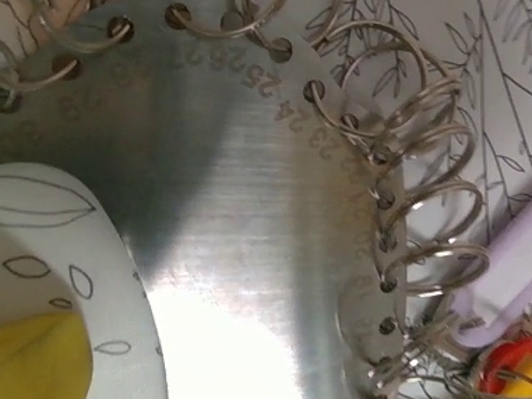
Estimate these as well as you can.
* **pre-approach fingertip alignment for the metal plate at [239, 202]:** left by 0.8 inches, then up by 0.6 inches
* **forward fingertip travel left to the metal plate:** 0.6 inches
